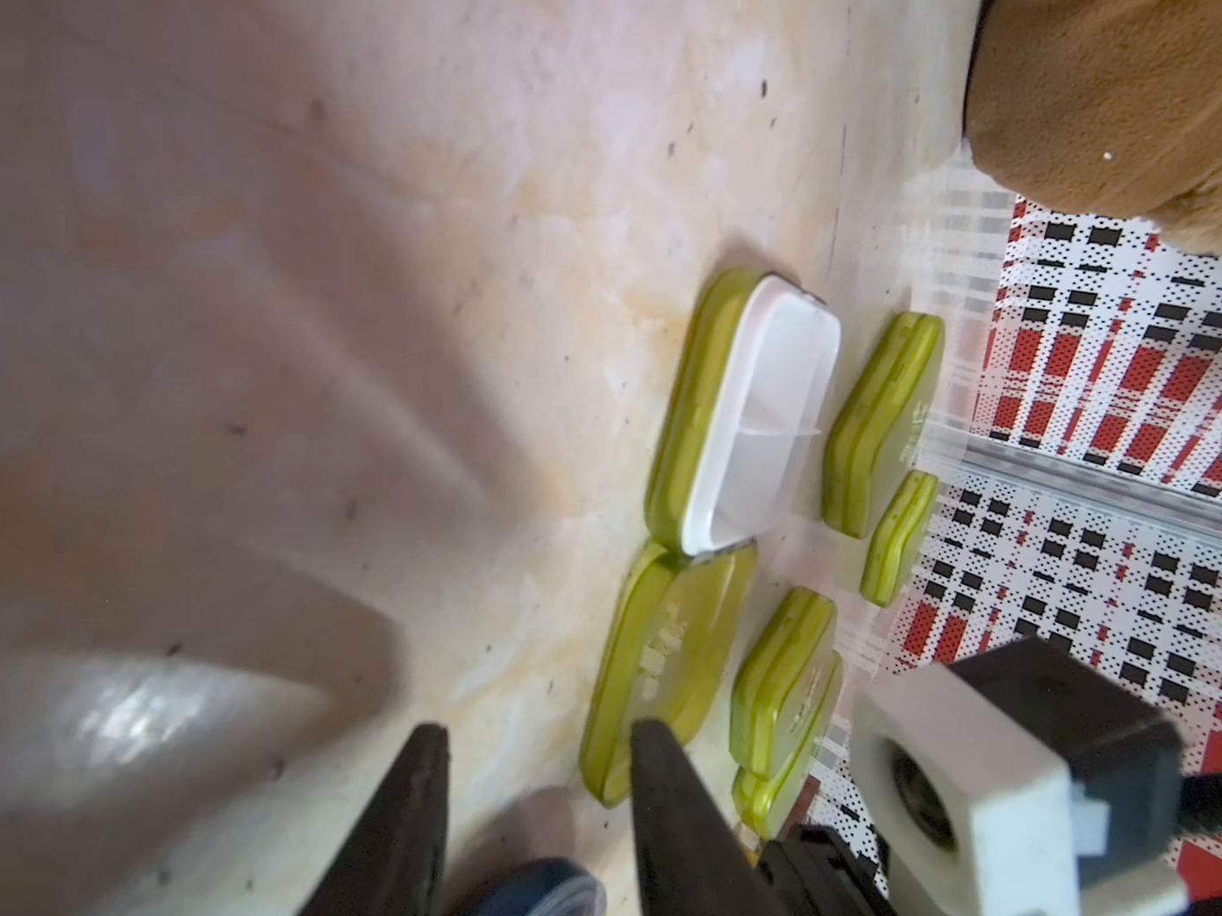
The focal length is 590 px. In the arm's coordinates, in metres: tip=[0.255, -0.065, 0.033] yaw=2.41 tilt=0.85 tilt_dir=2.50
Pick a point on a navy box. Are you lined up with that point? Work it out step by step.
Navy box: pixel (529, 902)
Spot straight below the gripper: (437, 674)
Offset right in the image: about 0.012 m
Offset up in the image: about -0.067 m
Image right, in the arm's axes = (cos(yaw), sin(yaw)) = (cos(2.41), sin(2.41)) = (-0.744, 0.668)
Image up, in the arm's axes = (-sin(yaw), cos(yaw)) = (-0.668, -0.744)
Move = offset right * image right + offset up * image up = 0.012 * (-0.744, 0.668) + (-0.067) * (-0.668, -0.744) = (0.036, 0.058) m
Goal = tip + move = (0.255, -0.065) + (0.036, 0.058) = (0.291, -0.007) m
Length of the move = sqrt(0.036^2 + 0.058^2) = 0.068 m
Lined up (within 0.02 m)? 0.068 >= 0.02, so no
